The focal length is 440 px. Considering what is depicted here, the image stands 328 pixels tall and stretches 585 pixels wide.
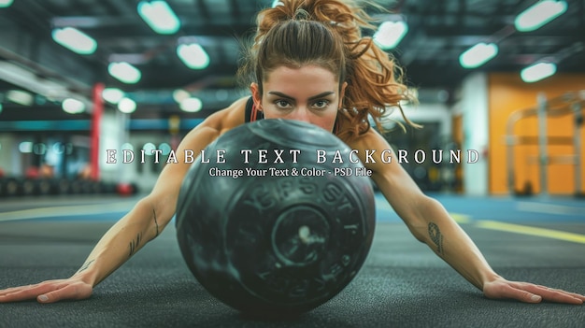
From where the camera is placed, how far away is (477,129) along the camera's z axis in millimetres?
13477

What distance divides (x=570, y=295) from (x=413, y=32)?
8.89m

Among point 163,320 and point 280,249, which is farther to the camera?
point 163,320

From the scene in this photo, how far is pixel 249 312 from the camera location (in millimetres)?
1127

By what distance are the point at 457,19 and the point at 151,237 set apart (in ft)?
31.4

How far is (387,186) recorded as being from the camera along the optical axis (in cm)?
164

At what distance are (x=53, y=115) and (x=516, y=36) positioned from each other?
15335mm

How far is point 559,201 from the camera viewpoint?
8.87 metres

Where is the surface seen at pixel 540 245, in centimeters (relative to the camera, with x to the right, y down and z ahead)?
(163, 54, 288)

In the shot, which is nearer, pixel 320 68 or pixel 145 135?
pixel 320 68

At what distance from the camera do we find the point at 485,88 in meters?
13.3

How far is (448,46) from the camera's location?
38.4ft

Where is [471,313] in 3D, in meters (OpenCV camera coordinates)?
(0.52, 0.44, 1.27)

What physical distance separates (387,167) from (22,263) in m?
1.84

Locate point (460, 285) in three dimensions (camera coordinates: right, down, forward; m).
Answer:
(0.65, 0.47, 1.70)

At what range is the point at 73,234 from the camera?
3512mm

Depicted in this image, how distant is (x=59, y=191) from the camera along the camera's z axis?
11141mm

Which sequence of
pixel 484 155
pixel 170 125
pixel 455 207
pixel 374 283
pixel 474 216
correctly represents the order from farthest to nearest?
1. pixel 170 125
2. pixel 484 155
3. pixel 455 207
4. pixel 474 216
5. pixel 374 283

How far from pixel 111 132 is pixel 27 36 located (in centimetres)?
794

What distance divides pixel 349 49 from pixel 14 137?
2173 centimetres

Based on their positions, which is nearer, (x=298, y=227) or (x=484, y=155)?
(x=298, y=227)

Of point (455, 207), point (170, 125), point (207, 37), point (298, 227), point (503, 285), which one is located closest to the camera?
point (298, 227)

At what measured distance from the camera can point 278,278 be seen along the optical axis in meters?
0.96
